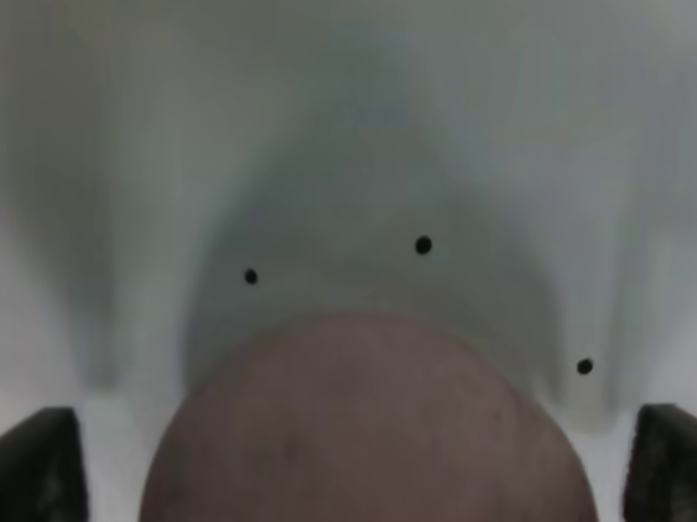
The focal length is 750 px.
Estimate the camera's range to pixel 165,8. Report lengths in millimeters. Answer: I'd say 129 mm.
Estimate the camera's range to pixel 399,9. Report lengths in millimeters. Answer: I'd say 129 mm.
Estimate the camera's range to pixel 275,5. Report lengths in millimeters. Answer: I'd say 129 mm.
